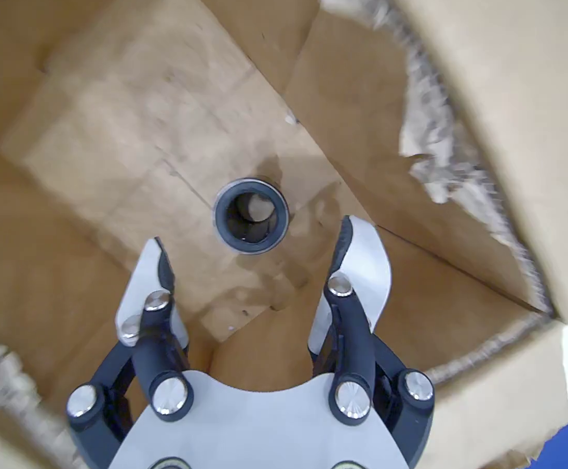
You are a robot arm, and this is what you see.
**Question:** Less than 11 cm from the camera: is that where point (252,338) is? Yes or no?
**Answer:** No.

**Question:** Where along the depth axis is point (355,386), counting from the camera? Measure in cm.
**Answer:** 7.1 cm.

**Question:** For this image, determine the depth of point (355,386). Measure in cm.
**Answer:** 7.1 cm.

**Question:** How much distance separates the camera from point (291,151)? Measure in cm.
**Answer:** 21.9 cm.

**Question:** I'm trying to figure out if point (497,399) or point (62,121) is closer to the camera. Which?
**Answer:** Point (62,121).

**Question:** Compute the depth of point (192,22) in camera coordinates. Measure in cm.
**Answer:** 18.4 cm.

